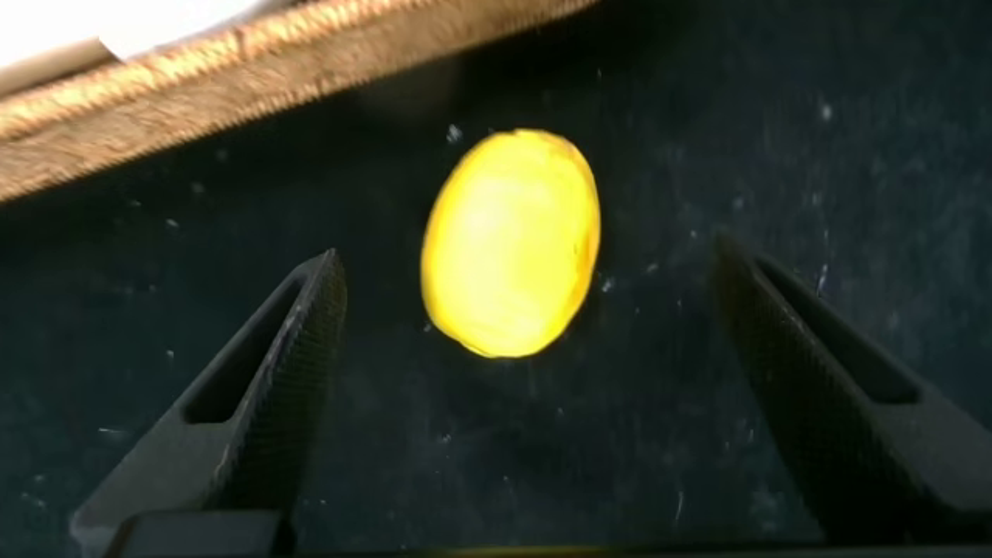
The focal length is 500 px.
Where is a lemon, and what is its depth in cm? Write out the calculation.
Position in the image: (512, 239)
Endpoints: (485, 355), (537, 130)
Size in pixels = √((537 - 485)² + (355 - 130)²) = 231 px
Real size ≈ 7.7 cm
Depth = focal length × real size / size in pixels = 500 × 7.7 / 231 = 16.7 cm
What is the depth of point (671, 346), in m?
0.225
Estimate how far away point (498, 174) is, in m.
0.155
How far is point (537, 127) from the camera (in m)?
0.205
